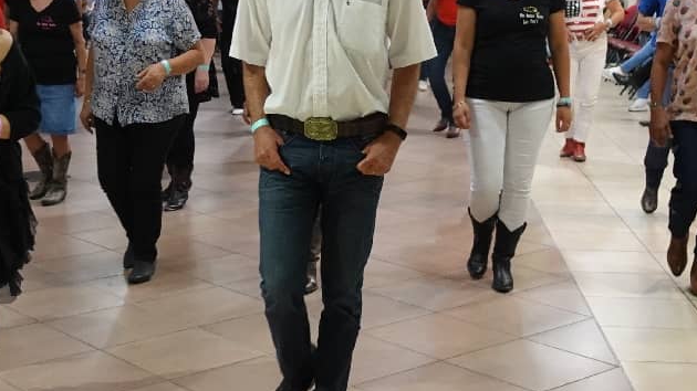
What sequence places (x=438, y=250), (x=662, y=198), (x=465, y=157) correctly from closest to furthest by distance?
(x=438, y=250) < (x=662, y=198) < (x=465, y=157)

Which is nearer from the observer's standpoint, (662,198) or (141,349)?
(141,349)

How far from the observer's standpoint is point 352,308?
3.22 metres

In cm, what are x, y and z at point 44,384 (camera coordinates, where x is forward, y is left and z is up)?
(380, 106, -66)

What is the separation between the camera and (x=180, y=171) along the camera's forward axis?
6626 mm

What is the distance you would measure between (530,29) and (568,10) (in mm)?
3625

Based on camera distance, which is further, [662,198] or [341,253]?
[662,198]

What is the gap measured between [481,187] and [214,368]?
1.52m

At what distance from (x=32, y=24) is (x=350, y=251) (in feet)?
12.2

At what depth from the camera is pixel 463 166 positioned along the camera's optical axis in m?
8.14

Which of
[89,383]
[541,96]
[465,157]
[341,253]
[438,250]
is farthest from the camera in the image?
[465,157]

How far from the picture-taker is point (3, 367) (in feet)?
13.0

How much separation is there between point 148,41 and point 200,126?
203 inches

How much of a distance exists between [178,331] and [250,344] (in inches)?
13.3

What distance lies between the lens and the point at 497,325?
14.8ft

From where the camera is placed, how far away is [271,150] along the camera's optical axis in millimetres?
3033

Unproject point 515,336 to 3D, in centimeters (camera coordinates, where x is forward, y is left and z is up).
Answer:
(439, -65, -55)

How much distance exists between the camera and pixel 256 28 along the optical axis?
311cm

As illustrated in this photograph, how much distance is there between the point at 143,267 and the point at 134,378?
1251 millimetres

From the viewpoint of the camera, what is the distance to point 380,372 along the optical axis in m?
3.98

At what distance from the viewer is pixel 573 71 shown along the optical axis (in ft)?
26.3

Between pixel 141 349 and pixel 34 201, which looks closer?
pixel 141 349

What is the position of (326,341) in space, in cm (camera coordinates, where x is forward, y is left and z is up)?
(325, 7, -43)
